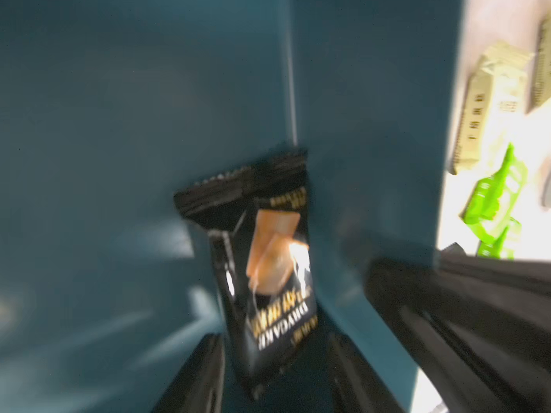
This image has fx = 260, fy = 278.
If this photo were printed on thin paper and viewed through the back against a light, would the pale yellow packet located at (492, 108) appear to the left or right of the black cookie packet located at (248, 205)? left
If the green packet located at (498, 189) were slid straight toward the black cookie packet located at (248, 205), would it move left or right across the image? left
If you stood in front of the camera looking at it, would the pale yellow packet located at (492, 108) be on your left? yes
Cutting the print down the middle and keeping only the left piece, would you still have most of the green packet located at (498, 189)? no
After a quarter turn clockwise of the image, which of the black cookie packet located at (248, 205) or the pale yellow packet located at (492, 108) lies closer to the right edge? the pale yellow packet
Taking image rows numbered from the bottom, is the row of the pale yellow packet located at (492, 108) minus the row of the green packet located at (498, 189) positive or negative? positive
